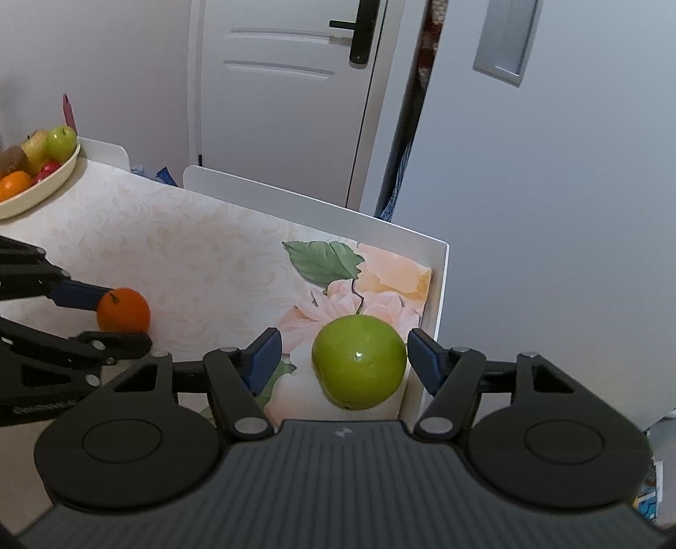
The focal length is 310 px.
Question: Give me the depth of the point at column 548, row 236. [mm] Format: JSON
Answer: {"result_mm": 284}

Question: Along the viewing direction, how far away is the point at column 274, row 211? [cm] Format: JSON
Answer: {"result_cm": 28.7}

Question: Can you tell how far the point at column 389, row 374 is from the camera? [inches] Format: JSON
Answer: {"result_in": 5.9}

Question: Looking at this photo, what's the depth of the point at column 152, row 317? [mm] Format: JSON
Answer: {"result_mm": 192}

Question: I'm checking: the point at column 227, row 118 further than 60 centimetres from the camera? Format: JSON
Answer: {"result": true}

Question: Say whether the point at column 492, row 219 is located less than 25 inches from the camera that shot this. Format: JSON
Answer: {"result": true}

